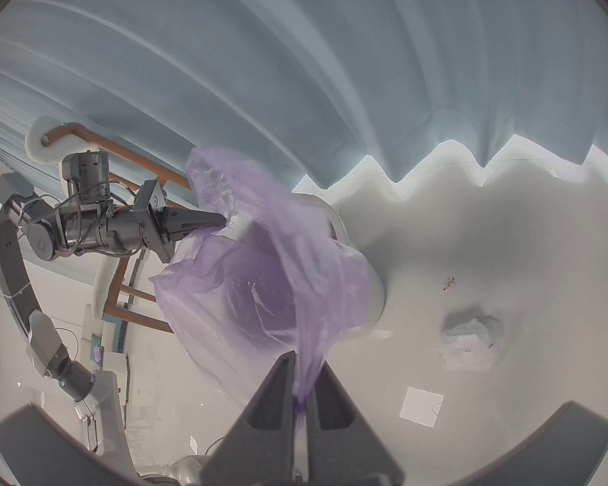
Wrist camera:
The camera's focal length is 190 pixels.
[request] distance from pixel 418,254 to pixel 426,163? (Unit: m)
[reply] 0.237 m
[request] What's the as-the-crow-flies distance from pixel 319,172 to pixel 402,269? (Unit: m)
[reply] 0.309 m
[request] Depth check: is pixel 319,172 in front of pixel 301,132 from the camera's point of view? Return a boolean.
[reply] false
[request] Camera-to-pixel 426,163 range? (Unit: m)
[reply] 0.416 m
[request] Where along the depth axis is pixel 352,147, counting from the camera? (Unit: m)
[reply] 0.465 m
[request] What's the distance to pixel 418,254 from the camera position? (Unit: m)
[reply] 0.359 m
